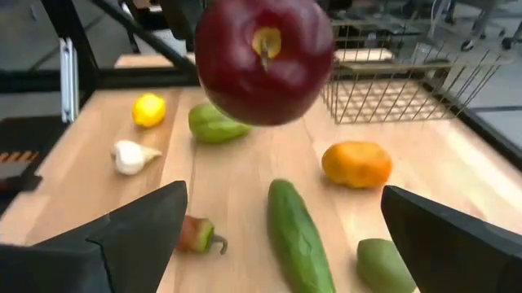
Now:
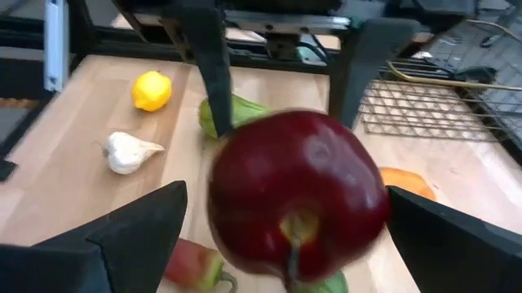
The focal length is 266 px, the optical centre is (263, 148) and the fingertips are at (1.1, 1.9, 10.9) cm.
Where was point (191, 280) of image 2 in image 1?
[187, 240]
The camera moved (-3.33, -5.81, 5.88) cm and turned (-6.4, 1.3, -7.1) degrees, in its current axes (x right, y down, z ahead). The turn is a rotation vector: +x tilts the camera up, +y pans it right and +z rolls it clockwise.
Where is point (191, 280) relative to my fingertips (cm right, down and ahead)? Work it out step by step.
In image 1: (187, 240)
Lens distortion: small
Without the rotation = (187, 240) rotated by (6.4, -1.3, 7.1) degrees = (174, 198)
Parallax in y = 198 − 280 = -82 px
Pixels from centre = 198 − 148 = 50 px
Depth = (focal length × move down − pixels from centre × move ahead) / parallax = (266 × (-5.81) − 50 × 5.88) / (-82) = (-1545.46 − 294) / (-82) = -1839.46 / (-82) = 22.4 cm
Right of the camera ≈ -6.1 cm
Down from the camera ≈ 11.3 cm
From the fingertips = (right, down, depth) − fingertips = (-6.1, 11.3, 22.4) − (1.1, 1.9, 10.9) = (-7.2, 9.4, 11.5) cm
Between the fingers? no
